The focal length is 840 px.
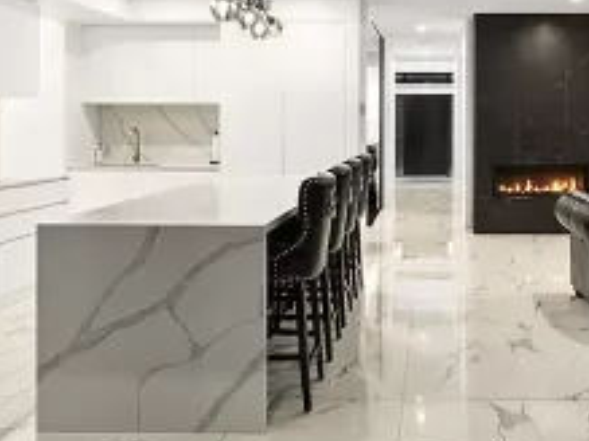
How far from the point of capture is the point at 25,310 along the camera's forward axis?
6.16m

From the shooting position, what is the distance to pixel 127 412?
3.75m

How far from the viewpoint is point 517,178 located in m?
9.35

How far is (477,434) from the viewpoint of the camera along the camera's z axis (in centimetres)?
354

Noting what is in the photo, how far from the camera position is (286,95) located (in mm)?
8082

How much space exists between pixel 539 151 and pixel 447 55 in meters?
5.72

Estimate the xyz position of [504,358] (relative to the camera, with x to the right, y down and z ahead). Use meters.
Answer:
(1.15, 0.75, 4.56)

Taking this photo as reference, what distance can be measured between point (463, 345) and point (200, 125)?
4.63m

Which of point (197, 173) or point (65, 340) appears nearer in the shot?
point (65, 340)

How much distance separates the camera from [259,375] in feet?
12.0

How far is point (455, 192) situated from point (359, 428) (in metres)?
10.9

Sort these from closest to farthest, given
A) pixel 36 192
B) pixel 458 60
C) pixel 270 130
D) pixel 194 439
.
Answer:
1. pixel 194 439
2. pixel 36 192
3. pixel 270 130
4. pixel 458 60

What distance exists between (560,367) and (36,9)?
17.1ft

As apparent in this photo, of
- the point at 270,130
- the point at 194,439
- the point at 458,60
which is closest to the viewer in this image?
the point at 194,439

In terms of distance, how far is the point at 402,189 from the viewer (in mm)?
15144

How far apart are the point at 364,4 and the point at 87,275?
5148mm

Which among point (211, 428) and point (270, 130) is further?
point (270, 130)

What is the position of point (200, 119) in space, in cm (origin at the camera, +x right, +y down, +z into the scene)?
(-93, -105, 869)

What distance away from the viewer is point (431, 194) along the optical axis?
46.2ft

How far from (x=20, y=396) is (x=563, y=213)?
365 centimetres

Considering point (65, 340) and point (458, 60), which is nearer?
point (65, 340)

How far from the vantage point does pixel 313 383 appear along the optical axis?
168 inches

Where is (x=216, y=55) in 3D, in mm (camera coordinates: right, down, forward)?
(-748, -1644, 8286)
